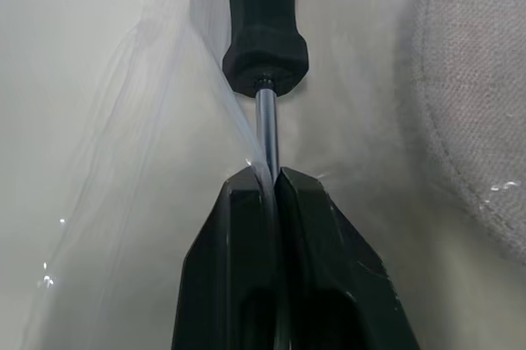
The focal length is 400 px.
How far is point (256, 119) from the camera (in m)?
0.114
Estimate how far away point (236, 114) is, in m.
0.113
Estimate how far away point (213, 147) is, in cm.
10.9
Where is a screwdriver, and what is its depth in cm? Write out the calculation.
Position in the image: (266, 56)
Edges: (226, 51), (306, 49)
Span in pixels = sqrt((306 - 226)^2 + (51 - 49)^2) = 80 px
Real span ≈ 2.2 cm
Distance from the camera = focal length * real span / span in pixels = 400 * 2.2 / 80 = 11.0 cm
